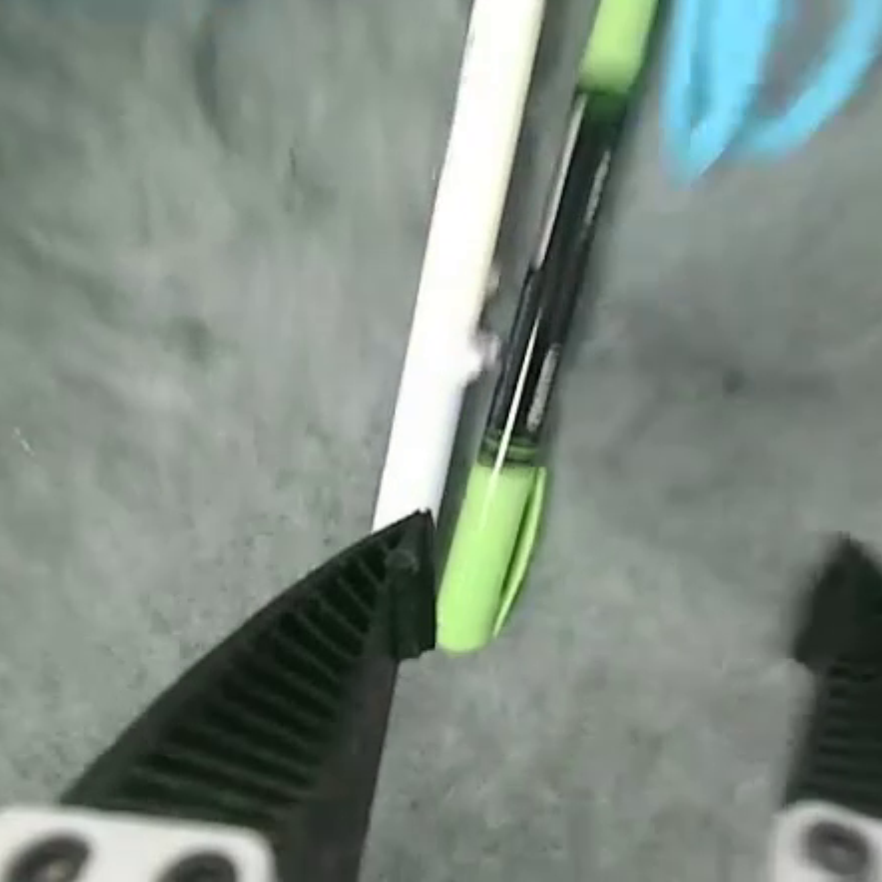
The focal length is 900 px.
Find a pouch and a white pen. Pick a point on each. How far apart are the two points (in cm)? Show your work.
Pouch: pixel (769, 24), depth ≈ 16.8 cm
White pen: pixel (465, 262), depth ≈ 16.8 cm
Offset in the image plane ≈ 7.2 cm
Depth offset = 16.8 - 16.8 = 0.0 cm
Distance = sqrt(offset in the image plane^2 + depth offset^2) = sqrt(7.2^2 + 0.0^2) = 7.2 cm
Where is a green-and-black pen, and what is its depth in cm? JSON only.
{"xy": [543, 374], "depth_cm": 17.7}
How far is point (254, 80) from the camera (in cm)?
16.9
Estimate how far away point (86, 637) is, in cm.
19.1
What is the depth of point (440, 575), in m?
0.191
